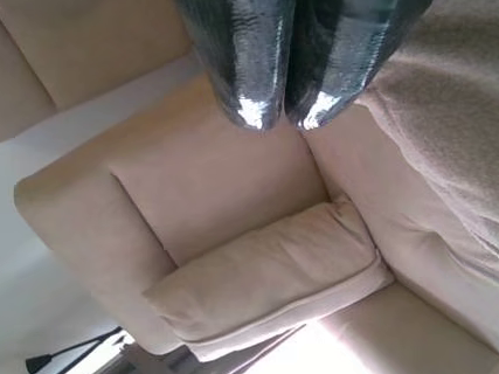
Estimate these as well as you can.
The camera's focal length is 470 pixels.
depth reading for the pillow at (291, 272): 94.6 cm
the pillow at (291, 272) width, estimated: 22.5 cm
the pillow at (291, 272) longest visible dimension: 45.5 cm
